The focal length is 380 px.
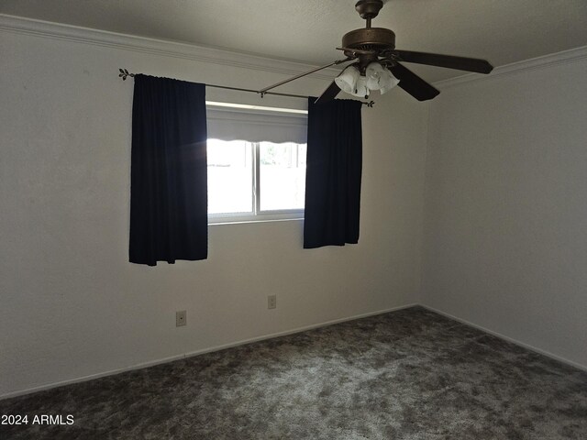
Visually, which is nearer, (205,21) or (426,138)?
(205,21)

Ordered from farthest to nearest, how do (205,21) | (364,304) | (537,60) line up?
(364,304), (537,60), (205,21)

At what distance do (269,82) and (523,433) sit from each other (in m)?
2.84

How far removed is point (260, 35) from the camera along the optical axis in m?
2.41

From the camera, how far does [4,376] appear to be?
2328 millimetres

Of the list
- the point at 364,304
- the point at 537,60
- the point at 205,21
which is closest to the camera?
the point at 205,21

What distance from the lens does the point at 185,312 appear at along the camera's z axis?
2.87 metres

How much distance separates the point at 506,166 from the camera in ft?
10.5

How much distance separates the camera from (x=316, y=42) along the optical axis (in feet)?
8.34

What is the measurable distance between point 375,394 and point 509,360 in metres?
1.22

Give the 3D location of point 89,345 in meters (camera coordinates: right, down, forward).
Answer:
(-1.37, 0.84, 2.55)

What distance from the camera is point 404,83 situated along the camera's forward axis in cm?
187

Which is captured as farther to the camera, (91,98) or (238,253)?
(238,253)

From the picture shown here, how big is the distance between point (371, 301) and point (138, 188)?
2432mm

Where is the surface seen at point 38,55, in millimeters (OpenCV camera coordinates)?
(-1521, -980, 2258)

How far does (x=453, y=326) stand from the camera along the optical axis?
3.53 metres

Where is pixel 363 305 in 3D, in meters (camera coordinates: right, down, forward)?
(0.69, 0.85, 3.74)

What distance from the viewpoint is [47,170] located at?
2344 mm

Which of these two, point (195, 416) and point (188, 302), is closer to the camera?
point (195, 416)

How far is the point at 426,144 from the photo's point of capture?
3.91m

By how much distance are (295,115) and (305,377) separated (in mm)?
2069

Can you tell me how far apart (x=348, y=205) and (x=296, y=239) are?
1.85 feet

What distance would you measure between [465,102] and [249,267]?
8.08ft
